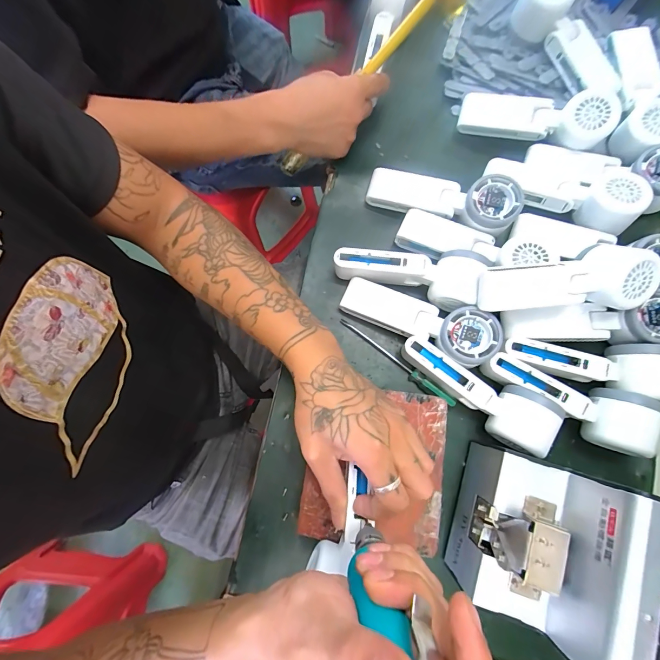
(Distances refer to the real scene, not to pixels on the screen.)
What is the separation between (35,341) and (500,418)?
1.276ft

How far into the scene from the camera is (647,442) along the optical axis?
0.311m

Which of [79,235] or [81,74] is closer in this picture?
[79,235]

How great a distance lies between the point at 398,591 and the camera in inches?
6.75

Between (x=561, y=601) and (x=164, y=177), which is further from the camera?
(x=164, y=177)

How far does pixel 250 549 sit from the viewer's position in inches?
13.80

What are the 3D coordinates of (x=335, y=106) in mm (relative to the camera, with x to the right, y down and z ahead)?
(6, -244, 373)

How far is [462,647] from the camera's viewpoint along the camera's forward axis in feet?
0.483

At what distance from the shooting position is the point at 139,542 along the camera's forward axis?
101.7cm

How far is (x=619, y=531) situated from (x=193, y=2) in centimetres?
82.1

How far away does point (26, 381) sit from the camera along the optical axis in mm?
226

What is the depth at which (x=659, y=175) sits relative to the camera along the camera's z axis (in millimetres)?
378

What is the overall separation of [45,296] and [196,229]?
14.3 cm

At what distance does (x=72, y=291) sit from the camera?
251mm

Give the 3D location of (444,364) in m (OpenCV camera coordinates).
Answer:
(0.117, 0.036, 0.349)

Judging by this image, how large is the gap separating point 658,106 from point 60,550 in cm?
149.6

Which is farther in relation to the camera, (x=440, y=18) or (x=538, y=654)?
(x=440, y=18)

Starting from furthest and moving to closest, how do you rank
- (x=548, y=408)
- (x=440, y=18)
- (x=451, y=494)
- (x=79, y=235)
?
(x=440, y=18) > (x=451, y=494) > (x=548, y=408) > (x=79, y=235)

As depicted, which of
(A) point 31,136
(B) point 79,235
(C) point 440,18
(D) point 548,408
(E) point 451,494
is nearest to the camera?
(A) point 31,136

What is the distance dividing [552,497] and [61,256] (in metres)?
0.427

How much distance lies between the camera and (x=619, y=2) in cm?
49.1

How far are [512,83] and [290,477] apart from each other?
0.561 meters

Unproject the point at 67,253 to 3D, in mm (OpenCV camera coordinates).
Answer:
(-196, -57, 256)
